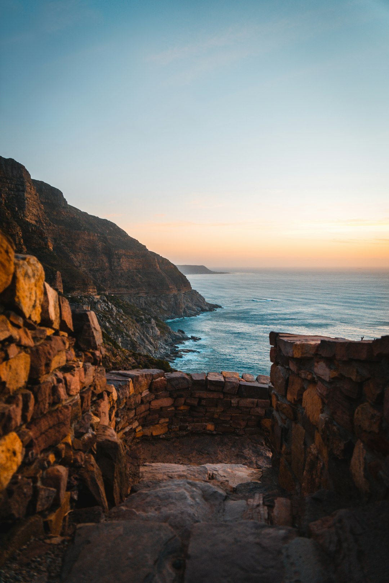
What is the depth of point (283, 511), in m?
3.262
